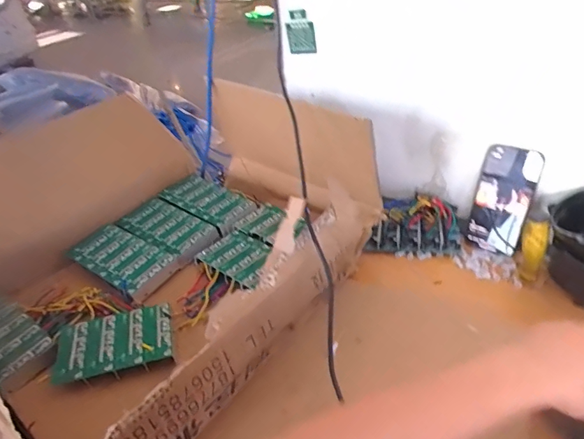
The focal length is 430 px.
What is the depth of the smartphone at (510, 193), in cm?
66.2
